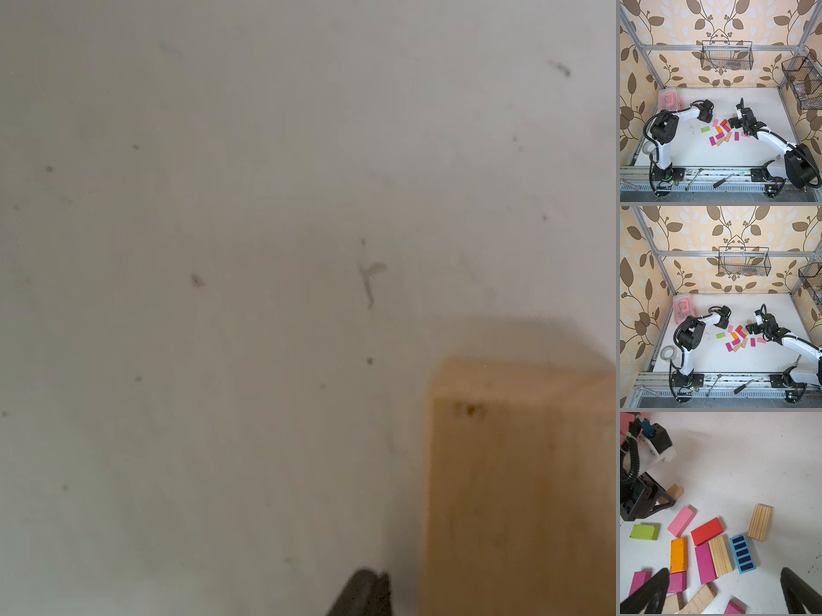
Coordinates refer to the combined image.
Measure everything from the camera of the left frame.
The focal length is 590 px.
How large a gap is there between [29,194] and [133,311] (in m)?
0.023

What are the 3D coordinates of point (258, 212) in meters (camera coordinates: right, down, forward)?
(-0.006, -0.014, 0.097)

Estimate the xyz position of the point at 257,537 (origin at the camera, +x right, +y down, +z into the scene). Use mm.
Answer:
(-7, 36, 109)

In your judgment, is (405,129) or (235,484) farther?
(235,484)

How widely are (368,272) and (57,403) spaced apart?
0.058 meters

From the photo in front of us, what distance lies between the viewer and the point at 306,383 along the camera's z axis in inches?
3.94

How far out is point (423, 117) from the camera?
0.083m

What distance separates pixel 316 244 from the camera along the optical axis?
94mm

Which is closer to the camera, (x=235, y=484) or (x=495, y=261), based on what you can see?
(x=495, y=261)

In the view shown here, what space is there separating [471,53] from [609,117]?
0.070ft

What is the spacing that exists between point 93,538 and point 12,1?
8.2 cm

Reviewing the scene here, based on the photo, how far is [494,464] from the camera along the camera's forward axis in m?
0.073

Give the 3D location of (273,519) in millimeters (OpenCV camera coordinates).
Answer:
(-4, 33, 107)

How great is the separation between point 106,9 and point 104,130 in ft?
0.055

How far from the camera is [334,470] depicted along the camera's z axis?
0.101m

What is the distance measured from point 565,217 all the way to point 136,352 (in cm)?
7.2

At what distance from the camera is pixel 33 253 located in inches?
4.46

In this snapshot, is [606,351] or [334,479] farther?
[334,479]

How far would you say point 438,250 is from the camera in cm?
8.7

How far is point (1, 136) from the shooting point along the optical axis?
0.111 m

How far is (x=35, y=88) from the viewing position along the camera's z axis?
107 mm
